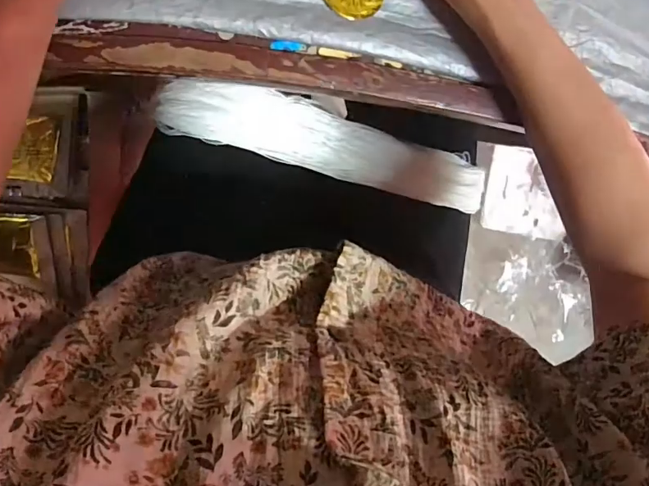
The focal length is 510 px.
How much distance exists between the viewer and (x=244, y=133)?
455 mm

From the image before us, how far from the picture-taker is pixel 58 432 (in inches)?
7.37

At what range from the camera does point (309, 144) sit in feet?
1.567

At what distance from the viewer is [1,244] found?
0.716 metres

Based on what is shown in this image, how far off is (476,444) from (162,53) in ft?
0.894

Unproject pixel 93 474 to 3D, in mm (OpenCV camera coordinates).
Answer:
(-84, 90, 164)

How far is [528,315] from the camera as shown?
1.254 m

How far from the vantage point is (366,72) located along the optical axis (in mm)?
290

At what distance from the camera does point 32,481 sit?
0.161 meters

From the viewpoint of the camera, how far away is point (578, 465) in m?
0.246

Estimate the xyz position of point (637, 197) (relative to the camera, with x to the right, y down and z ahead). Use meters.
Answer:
(0.198, -0.027, 0.272)

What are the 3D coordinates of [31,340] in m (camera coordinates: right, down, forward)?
(-0.162, 0.056, 0.245)

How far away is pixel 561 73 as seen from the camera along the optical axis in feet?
0.875
